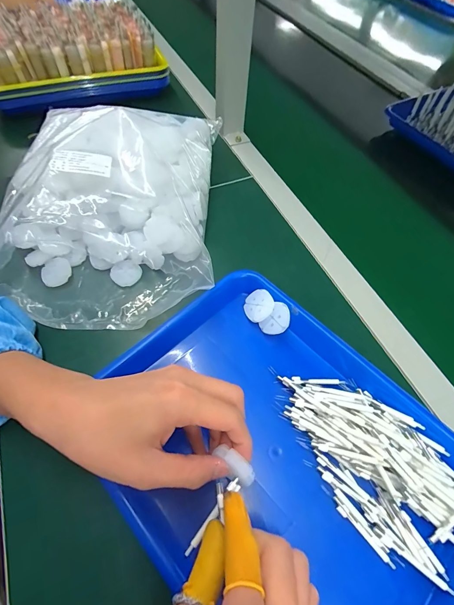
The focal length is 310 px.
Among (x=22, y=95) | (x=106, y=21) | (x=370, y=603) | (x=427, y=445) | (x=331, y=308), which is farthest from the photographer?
(x=106, y=21)

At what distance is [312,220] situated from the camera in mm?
511

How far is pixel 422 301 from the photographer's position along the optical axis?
0.766 metres

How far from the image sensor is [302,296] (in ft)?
1.395

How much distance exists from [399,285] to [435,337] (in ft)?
0.488

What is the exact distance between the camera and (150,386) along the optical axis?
0.214 meters

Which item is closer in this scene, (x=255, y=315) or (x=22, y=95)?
(x=255, y=315)

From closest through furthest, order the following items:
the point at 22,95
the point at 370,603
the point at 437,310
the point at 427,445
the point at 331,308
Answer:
the point at 370,603 < the point at 427,445 < the point at 331,308 < the point at 22,95 < the point at 437,310

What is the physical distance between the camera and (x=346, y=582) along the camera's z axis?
246mm

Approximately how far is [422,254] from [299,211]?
40.7cm

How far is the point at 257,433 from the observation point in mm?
293

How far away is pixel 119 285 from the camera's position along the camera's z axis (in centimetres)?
37.8

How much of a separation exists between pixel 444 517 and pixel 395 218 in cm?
64.2

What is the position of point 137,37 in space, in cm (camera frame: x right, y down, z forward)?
(-16.7, -49.4, 56.3)

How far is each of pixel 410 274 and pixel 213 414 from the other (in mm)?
736

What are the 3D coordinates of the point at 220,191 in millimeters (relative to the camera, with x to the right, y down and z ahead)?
(-10, -172, 473)

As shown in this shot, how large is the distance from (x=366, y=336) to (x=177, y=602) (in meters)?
0.342

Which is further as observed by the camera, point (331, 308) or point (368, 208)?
point (368, 208)

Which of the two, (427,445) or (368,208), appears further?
(368,208)

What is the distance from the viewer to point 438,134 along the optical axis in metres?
0.539

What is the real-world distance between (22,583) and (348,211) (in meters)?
0.821

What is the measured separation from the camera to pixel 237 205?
43.8 centimetres

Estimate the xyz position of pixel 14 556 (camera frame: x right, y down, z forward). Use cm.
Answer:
(-17.6, 21.0, 25.6)
